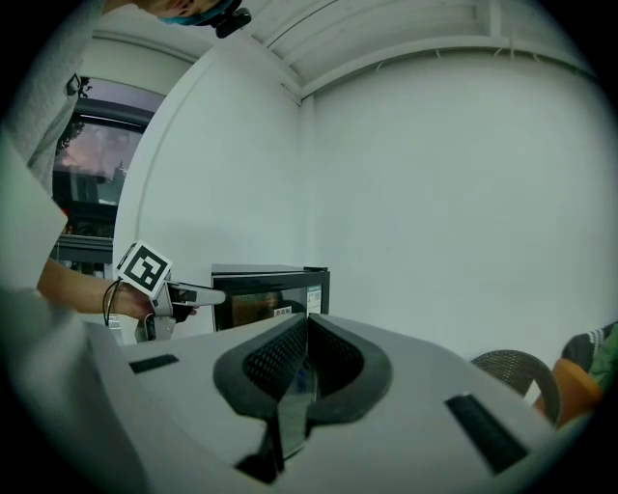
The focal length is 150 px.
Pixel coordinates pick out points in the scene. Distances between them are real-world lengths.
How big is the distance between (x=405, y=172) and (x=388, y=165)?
0.353ft

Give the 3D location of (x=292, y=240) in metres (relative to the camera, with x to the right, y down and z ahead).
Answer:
(-0.132, -0.015, 1.040)

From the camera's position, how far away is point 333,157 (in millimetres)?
970

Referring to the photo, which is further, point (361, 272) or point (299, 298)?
point (361, 272)

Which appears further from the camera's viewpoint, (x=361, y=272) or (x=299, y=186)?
(x=299, y=186)

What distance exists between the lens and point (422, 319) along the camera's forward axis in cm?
57.8

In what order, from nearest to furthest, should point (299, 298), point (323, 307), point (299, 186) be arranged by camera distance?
point (299, 298)
point (323, 307)
point (299, 186)

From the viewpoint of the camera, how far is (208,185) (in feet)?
2.02

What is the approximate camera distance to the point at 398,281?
0.68m

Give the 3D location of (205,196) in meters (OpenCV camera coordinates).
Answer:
(-0.516, -0.228, 0.608)

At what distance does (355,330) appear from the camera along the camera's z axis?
81mm

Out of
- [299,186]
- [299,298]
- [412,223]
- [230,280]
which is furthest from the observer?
[299,186]

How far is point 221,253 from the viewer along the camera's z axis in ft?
2.19

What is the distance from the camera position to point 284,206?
998 millimetres

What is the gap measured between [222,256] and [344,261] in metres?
0.68

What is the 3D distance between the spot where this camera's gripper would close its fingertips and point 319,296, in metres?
0.41

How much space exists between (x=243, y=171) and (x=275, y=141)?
0.40m

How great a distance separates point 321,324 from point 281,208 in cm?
96.0

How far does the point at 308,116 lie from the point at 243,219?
45.84 inches

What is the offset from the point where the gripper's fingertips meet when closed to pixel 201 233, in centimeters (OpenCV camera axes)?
(-50.8, -9.5, 48.9)

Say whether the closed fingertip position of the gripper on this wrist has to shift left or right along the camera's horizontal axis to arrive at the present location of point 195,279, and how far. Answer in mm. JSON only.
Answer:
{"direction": "left", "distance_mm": 523}

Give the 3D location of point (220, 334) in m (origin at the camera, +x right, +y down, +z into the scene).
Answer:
(-0.053, 0.054, 0.069)

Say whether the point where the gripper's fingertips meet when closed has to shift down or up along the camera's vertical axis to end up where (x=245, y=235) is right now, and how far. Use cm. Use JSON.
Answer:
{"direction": "up", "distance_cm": 9.2}

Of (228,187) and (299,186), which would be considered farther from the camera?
(299,186)

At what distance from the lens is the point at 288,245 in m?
1.01

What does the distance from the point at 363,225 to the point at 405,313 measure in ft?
1.75

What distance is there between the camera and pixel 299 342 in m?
0.09
